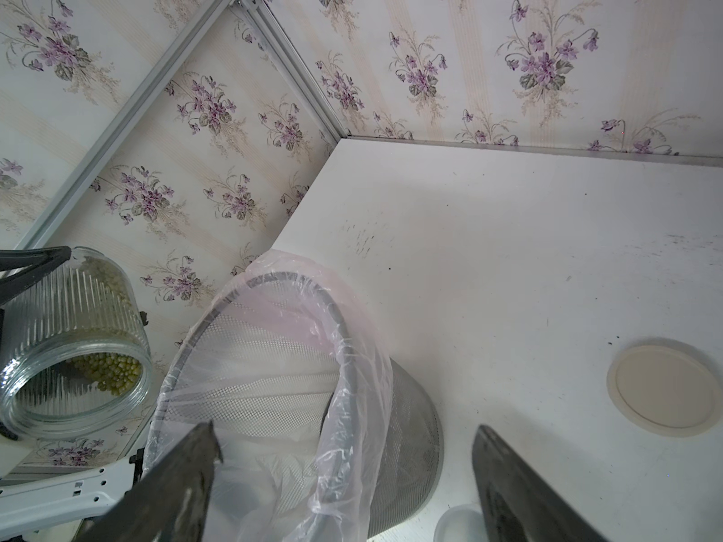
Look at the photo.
- If the gripper were to line up with the jar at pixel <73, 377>, would it shift left or right?
- left
- Let me know the depth of the jar. I need it in cm.
- 20.9 centimetres
- How far past the fingertips, in the pointing direction, is the lid at pixel <664, 390>, in cm?
- 16.7 centimetres
